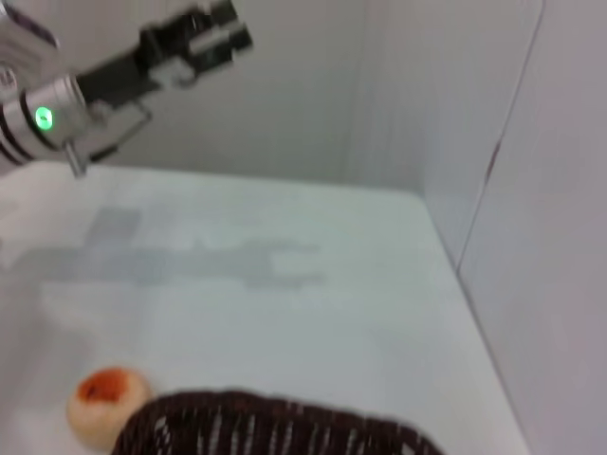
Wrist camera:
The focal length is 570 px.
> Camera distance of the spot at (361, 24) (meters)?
The camera's distance to the spot at (361, 24) comes out to 1.043 m.
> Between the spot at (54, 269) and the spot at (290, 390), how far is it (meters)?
A straight line from the spot at (290, 390) to the spot at (54, 269) would be 0.308 m long.
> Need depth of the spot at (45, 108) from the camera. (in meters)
In camera coordinates, the spot at (45, 108) has a depth of 0.509 m.
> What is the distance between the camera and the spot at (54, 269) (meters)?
The depth of the spot at (54, 269) is 0.654 m.
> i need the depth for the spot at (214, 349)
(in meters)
From where the picture was taken, the spot at (214, 349) is about 0.586 m away.
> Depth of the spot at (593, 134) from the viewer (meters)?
The spot at (593, 134) has a depth from the camera of 0.471 m.
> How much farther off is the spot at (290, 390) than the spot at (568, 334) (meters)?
Depth-wise, the spot at (290, 390) exceeds the spot at (568, 334) by 0.077 m.
